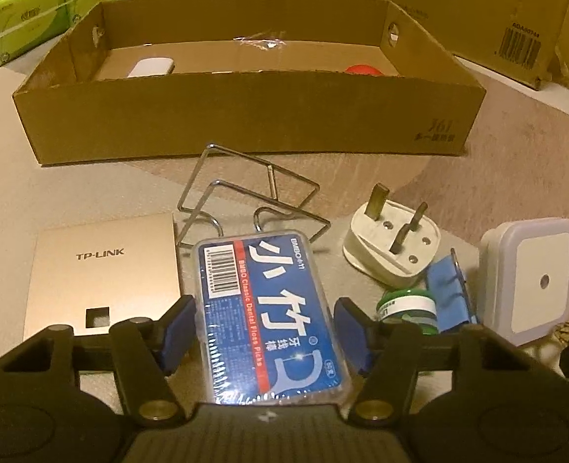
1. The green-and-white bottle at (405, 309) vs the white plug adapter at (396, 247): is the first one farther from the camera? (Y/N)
N
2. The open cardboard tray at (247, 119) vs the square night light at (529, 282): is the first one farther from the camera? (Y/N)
Y
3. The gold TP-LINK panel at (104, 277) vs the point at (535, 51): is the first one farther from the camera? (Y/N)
N
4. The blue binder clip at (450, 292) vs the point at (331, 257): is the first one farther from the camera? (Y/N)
N
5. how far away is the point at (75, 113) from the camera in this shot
about 20.2 cm
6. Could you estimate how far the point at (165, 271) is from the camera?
about 18.0 cm
